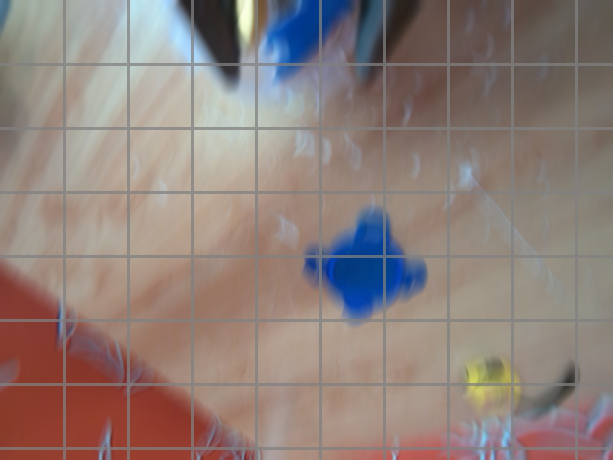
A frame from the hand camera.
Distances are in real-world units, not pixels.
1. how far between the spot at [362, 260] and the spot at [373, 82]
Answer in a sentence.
The real-world distance between the spot at [362, 260] and the spot at [373, 82] is approximately 160 millimeters.
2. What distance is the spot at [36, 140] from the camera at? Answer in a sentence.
The distance from the camera to the spot at [36, 140] is 294 millimeters.
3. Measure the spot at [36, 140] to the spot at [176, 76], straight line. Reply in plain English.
Straight-line distance, the spot at [36, 140] to the spot at [176, 76]: 179 millimeters.
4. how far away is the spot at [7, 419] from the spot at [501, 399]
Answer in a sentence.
The estimated distance from the spot at [7, 419] to the spot at [501, 399] is 661 millimeters.
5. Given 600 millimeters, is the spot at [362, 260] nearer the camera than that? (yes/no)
Yes
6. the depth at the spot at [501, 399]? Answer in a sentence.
The spot at [501, 399] appears at a camera distance of 364 millimeters.
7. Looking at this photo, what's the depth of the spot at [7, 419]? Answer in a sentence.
The distance from the camera to the spot at [7, 419] is 388 millimeters.
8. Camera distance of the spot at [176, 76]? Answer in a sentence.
Along the camera's viewing axis, the spot at [176, 76] is 248 millimeters out.
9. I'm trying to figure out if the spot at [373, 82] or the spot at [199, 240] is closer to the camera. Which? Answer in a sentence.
Comparing the spot at [373, 82] and the spot at [199, 240], the smaller distance from the camera belongs to the spot at [373, 82].
